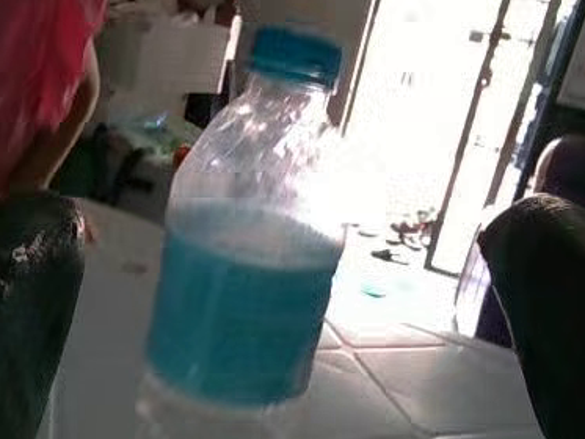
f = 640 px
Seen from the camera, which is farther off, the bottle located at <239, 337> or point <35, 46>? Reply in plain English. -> The more distant is point <35, 46>.
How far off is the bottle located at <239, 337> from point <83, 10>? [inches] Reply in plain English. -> The distance is about 27.5 inches.
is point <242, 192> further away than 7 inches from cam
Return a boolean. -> True
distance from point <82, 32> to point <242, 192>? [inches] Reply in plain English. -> ~26.7 inches
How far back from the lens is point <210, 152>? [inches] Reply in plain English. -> Close to 9.1 inches.
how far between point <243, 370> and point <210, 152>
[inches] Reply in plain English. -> 3.1 inches
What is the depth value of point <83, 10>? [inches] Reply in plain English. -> 31.3 inches from the camera.
